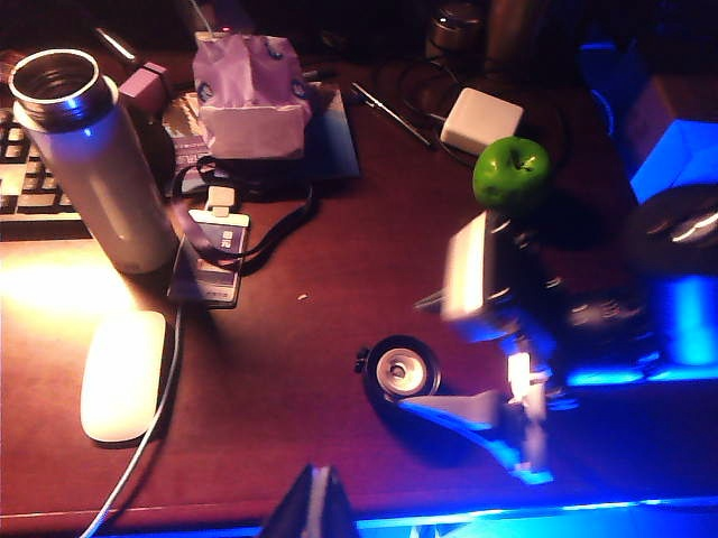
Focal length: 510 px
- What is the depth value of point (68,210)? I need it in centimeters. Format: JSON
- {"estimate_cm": 49.5}
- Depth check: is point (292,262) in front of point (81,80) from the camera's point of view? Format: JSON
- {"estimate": false}
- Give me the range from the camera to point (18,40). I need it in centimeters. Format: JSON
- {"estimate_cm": 63.6}
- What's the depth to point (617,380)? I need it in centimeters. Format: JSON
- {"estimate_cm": 30.4}
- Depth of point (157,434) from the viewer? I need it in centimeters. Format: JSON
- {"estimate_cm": 41.0}
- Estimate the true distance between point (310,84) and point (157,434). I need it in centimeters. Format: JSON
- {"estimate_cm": 43.1}
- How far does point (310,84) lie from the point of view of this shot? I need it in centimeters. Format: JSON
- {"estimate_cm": 62.6}
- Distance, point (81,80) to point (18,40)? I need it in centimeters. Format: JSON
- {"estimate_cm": 40.2}
